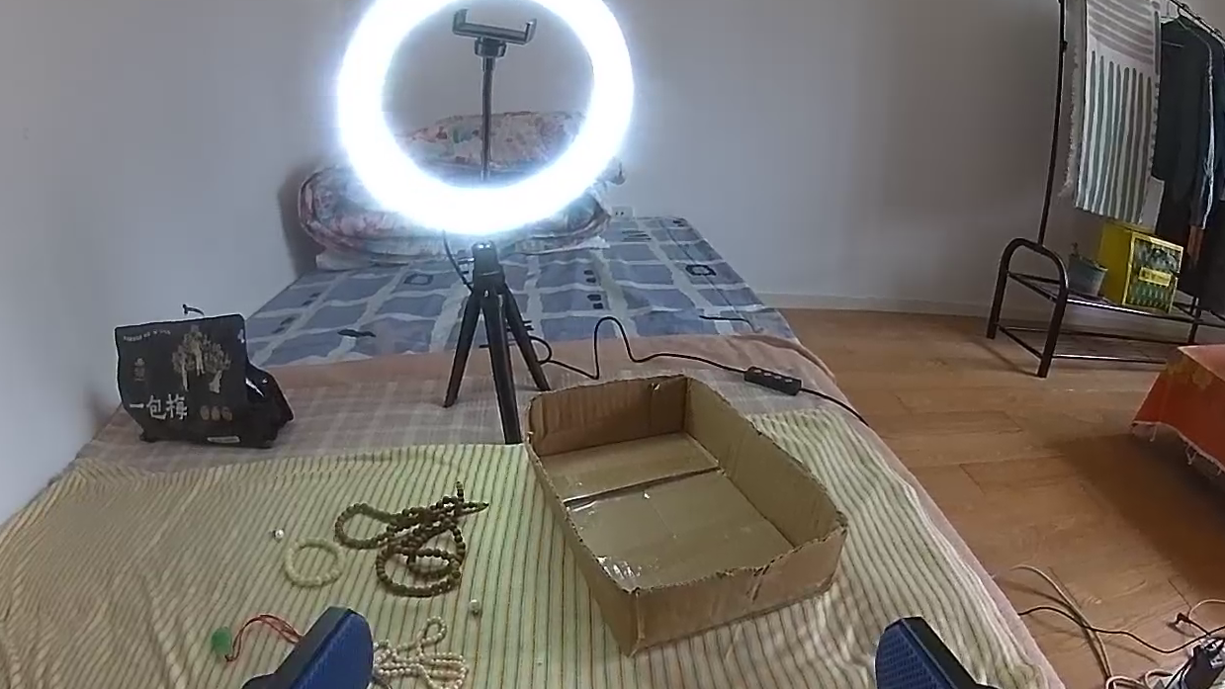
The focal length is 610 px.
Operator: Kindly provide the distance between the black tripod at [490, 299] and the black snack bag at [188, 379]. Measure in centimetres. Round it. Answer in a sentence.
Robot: The distance separating the black tripod at [490, 299] and the black snack bag at [188, 379] is roughly 37 cm.
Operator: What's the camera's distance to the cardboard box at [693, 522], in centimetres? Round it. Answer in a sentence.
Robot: The distance from the camera to the cardboard box at [693, 522] is 49 cm.
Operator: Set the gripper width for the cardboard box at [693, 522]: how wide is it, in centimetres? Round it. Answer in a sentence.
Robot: The cardboard box at [693, 522] has a width of 18 cm.
